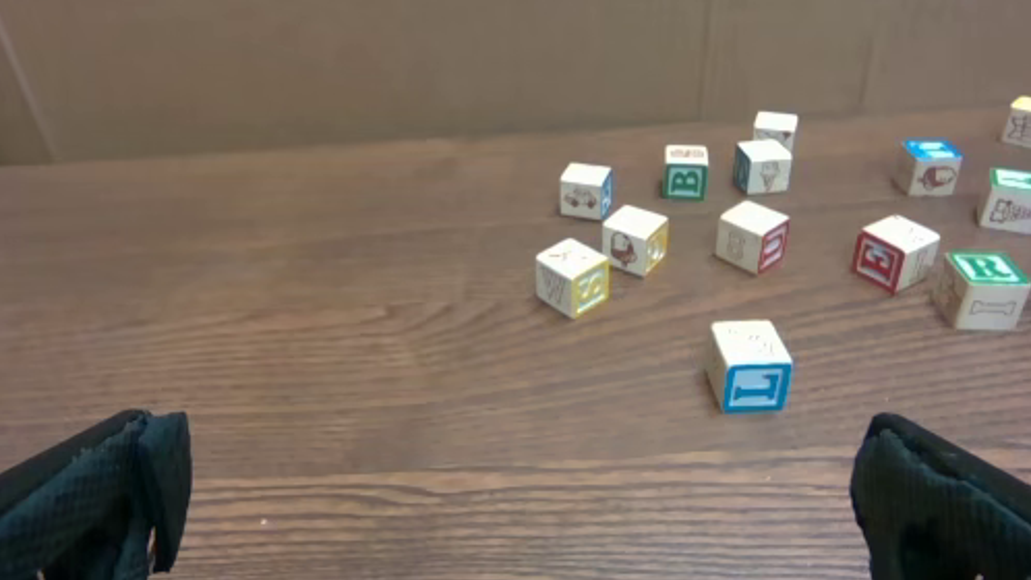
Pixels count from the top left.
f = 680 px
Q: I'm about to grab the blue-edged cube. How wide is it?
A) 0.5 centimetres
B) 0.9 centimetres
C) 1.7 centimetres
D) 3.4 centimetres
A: D)
